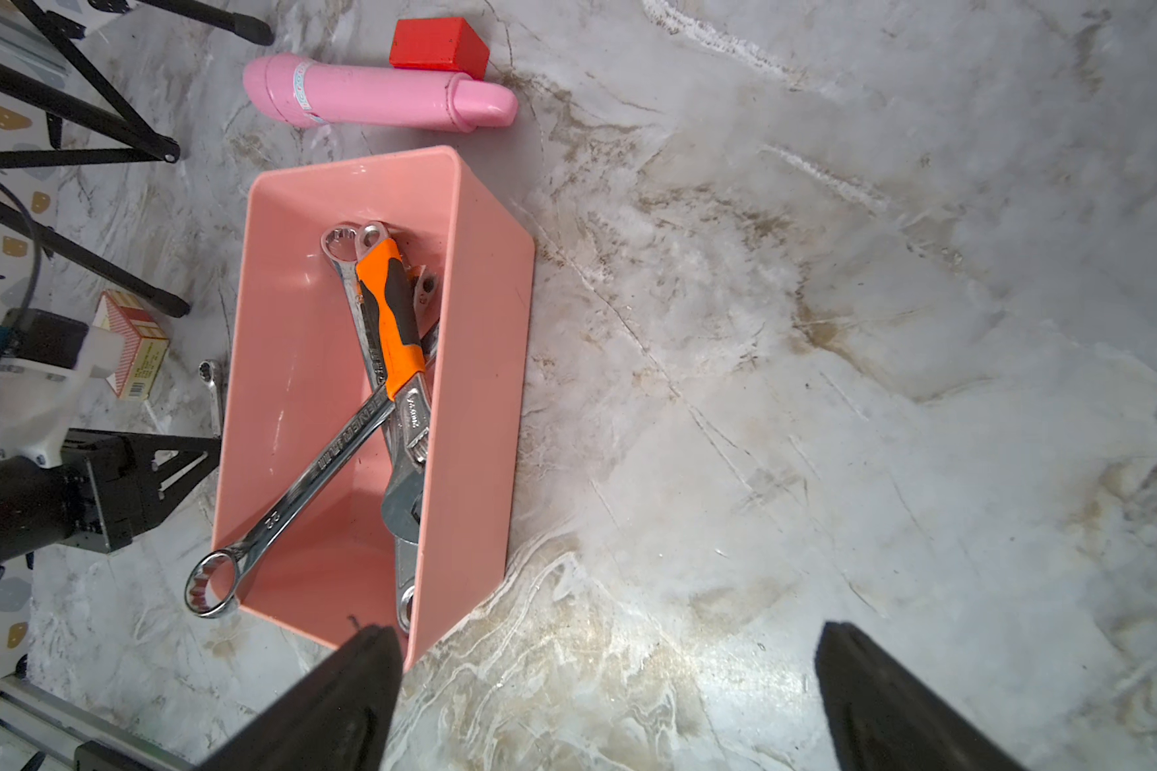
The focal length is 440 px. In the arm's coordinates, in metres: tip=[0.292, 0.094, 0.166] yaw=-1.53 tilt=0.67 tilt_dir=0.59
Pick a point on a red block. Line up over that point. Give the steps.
Red block: pixel (437, 45)
Going straight down, the gripper lands at: (723, 524)
Offset right in the image ≈ -0.170 m
Offset up in the image ≈ 0.274 m
Image right, in the arm's axes = (cos(yaw), sin(yaw)) = (cos(-1.53), sin(-1.53)) = (0.041, -0.999)
Image up, in the arm's axes = (-sin(yaw), cos(yaw)) = (0.999, 0.041)
Move = offset right × image right + offset up × image up = -0.170 × (0.041, -0.999) + 0.274 × (0.999, 0.041) = (0.267, 0.181) m
Target = tip + move = (0.292, 0.094) + (0.267, 0.181) = (0.559, 0.275) m
Length of the move = √(0.267² + 0.181²) = 0.323 m
Lined up before moving (within 0.02 m)? 0.323 ≥ 0.02, so no
